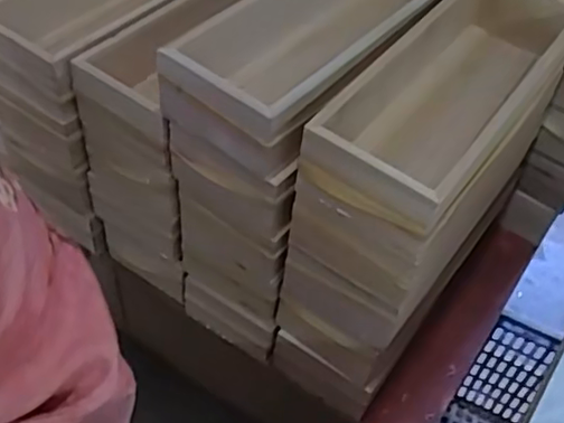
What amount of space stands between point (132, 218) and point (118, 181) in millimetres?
52

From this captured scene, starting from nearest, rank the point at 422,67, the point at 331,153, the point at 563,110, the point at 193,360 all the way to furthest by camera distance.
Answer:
the point at 331,153 < the point at 422,67 < the point at 563,110 < the point at 193,360

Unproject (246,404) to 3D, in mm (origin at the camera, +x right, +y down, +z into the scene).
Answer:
(-53, 290, 1025)

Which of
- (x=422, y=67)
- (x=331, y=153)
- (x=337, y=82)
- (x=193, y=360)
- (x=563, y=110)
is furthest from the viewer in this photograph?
(x=193, y=360)

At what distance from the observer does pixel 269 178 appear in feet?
1.59

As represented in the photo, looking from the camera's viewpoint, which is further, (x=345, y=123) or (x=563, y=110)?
(x=563, y=110)

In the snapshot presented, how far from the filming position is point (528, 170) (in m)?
0.73

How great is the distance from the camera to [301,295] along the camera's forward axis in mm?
571

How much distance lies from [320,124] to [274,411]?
0.69 m

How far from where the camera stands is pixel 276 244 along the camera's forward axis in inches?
21.42

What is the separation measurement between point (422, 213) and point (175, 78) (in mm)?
197

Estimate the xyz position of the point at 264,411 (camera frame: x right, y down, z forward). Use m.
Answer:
(-0.026, 0.302, 1.029)

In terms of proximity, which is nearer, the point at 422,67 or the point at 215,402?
the point at 422,67

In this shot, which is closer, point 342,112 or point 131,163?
point 342,112

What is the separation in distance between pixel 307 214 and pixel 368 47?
130 millimetres

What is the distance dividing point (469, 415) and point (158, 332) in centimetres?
53.9

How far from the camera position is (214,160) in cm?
51.1

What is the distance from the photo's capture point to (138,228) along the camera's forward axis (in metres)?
0.66

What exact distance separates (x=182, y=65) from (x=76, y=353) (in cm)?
25.8

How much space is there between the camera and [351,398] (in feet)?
2.01

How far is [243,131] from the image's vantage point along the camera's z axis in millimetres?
465

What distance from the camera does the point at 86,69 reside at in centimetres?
54.7

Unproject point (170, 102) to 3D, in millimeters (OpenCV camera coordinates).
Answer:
(-81, -79, 502)
